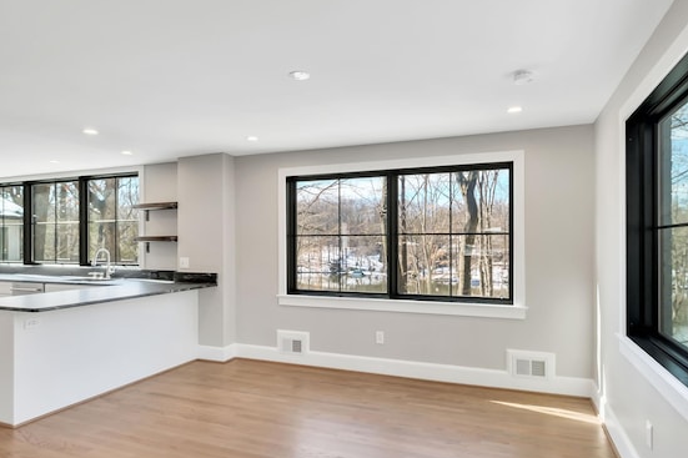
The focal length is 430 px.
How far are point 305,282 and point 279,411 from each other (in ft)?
5.42

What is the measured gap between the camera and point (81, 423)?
319 centimetres

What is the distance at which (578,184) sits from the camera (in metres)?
3.77

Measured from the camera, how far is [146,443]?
113 inches

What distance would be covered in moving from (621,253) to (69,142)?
15.9 feet

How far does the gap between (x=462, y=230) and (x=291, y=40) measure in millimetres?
2651

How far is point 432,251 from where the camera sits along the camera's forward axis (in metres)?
4.33

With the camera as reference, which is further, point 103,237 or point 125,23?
point 103,237

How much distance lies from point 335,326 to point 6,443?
9.14ft

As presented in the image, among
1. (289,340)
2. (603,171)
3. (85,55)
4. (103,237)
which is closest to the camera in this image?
(85,55)

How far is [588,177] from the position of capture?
12.3 ft

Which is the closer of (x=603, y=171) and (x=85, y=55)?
(x=85, y=55)

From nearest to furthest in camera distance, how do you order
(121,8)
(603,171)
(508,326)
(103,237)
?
(121,8), (603,171), (508,326), (103,237)

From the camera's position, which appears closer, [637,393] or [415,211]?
[637,393]

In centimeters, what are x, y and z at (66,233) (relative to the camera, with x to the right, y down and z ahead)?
(-396, 7, 617)

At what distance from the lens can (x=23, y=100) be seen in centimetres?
304

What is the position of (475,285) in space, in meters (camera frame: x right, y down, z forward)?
(1.26, 0.54, 4.18)

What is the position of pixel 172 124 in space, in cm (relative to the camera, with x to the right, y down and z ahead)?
(-145, -89, 368)

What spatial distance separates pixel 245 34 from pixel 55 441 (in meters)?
2.90

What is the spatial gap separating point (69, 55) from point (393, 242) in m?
3.12

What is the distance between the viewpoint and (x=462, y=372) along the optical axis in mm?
4086

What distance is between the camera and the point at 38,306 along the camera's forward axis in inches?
124

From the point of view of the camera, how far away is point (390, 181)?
176 inches
